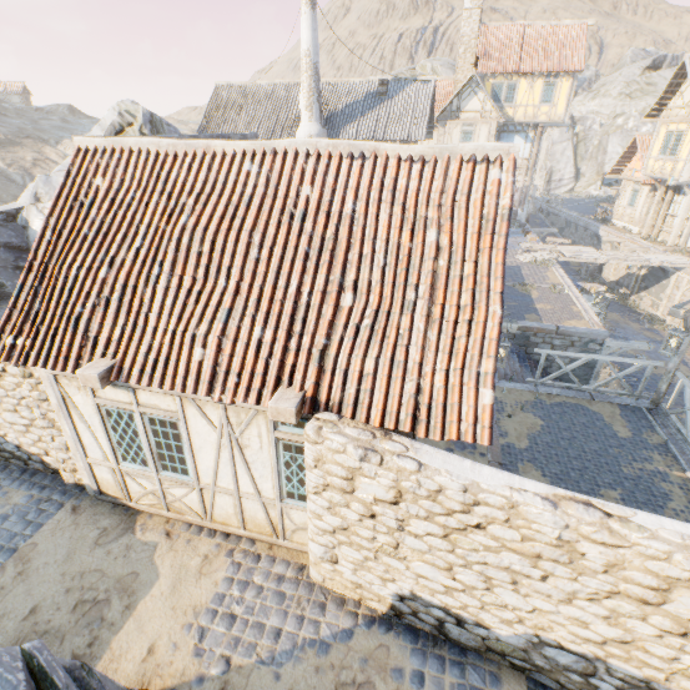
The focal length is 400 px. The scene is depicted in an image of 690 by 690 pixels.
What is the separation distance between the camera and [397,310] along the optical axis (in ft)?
17.7

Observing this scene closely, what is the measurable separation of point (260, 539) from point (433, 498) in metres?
3.75

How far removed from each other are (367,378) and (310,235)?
2.39 metres

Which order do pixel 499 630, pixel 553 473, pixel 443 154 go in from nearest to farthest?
pixel 499 630, pixel 443 154, pixel 553 473

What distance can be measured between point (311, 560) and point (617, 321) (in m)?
24.4

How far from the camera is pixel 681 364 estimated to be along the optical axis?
19.1m

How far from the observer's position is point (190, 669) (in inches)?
202

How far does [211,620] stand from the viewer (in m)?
5.66

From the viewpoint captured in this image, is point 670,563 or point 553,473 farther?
point 553,473

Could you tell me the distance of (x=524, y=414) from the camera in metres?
10.1

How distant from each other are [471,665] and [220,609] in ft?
11.8

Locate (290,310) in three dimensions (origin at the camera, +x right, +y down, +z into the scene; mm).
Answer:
(-782, -490, 5671)

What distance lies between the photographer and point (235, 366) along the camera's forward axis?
5.62 meters

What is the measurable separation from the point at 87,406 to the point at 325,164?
543 centimetres

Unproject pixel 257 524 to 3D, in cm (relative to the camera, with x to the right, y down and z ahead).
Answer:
(-148, 305, 668)

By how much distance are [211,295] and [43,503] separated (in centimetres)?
544

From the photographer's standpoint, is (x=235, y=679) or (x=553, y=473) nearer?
(x=235, y=679)

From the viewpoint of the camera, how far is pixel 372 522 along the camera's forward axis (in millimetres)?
5039

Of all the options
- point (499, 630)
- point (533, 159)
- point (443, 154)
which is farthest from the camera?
point (533, 159)

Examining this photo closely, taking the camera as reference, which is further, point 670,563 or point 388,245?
point 388,245

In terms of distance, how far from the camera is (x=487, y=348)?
5107 millimetres

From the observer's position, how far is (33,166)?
52142mm

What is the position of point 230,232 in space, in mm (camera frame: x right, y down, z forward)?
(-1819, -1770, 6335)
